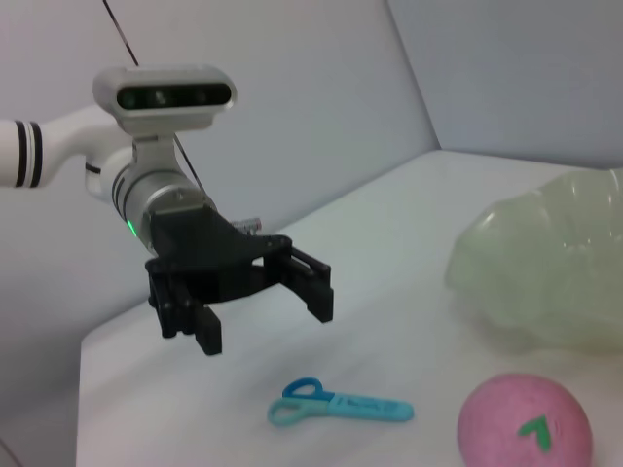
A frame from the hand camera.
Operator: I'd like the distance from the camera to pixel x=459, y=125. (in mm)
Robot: Roughly 860 millimeters.
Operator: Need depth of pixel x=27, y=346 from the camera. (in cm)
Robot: Approximately 79.2 centimeters.
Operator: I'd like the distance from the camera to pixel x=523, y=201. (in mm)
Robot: Pixel x=523, y=201 sits about 517 millimeters away.
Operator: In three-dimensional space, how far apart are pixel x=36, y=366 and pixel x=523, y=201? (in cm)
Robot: That's roughly 65.9 centimeters.
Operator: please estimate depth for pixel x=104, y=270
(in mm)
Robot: The depth is 813 millimeters.
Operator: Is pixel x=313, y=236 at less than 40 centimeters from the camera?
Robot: No
